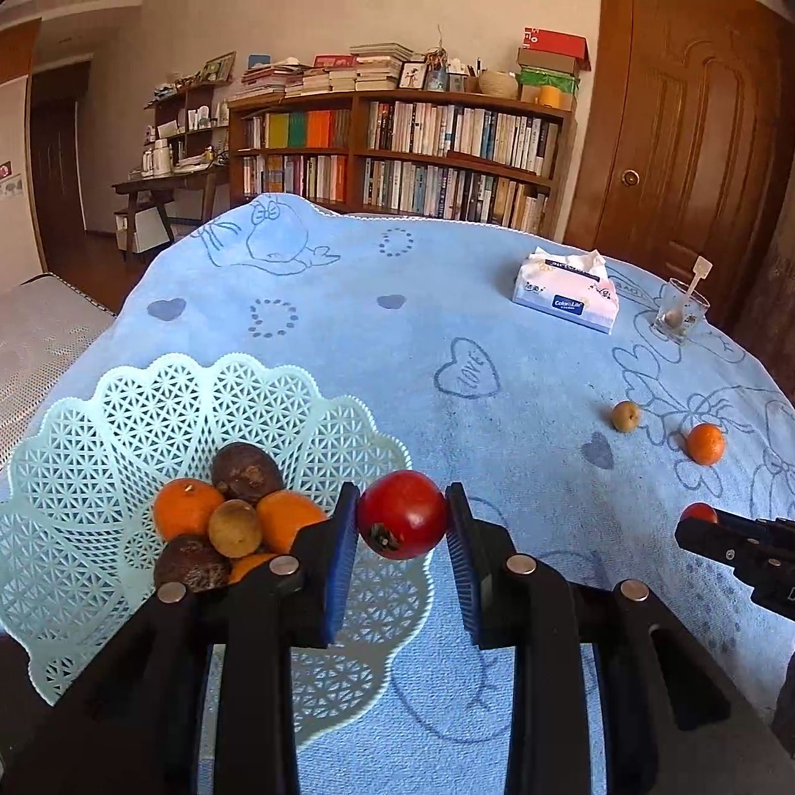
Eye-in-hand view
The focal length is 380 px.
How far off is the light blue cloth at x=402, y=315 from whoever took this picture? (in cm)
36.8 cm.

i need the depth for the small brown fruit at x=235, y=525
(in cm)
14.6 cm.

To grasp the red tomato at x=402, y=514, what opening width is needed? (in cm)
2.7 cm.

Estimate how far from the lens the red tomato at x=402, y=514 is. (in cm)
10.5 cm.

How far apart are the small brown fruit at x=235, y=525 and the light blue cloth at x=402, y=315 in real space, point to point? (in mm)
271 mm.

